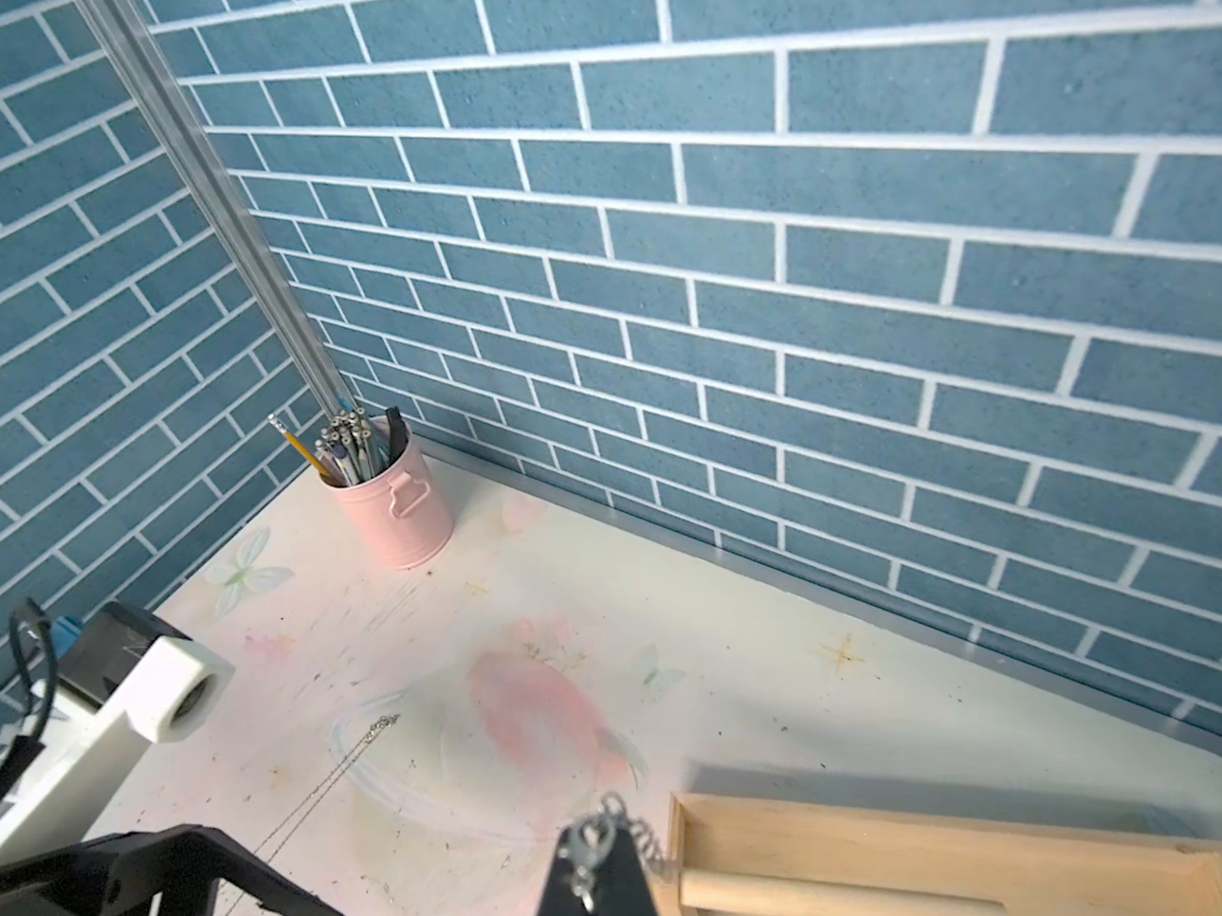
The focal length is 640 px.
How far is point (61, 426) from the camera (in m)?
0.642
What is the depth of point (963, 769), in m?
0.438
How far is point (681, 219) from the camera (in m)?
0.404
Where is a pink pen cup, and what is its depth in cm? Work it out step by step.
Location: (396, 507)
Edge pixels: (362, 534), (437, 485)
Span in the image = sqrt((437 - 362)**2 + (534 - 485)**2) = 90 px
Physical span ~ 8.4 cm
Distance from the camera = focal length * physical span / span in the image = 640 * 8.4 / 90 = 59.7 cm
